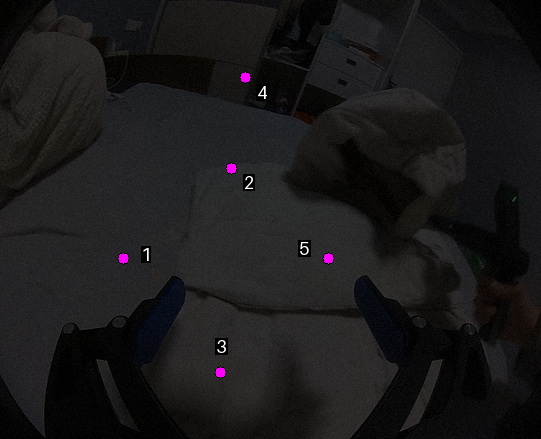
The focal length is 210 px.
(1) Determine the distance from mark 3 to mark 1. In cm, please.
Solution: That's roughly 18.2 centimeters.
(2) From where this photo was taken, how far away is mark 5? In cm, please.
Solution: About 22.8 centimeters.
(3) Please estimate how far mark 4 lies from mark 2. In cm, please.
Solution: Somewhere around 128.6 centimeters.
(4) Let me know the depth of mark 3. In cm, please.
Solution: Roughly 12.1 centimeters.
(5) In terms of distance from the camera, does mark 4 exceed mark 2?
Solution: yes
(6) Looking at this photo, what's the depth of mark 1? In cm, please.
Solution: 20.9 centimeters from the camera.
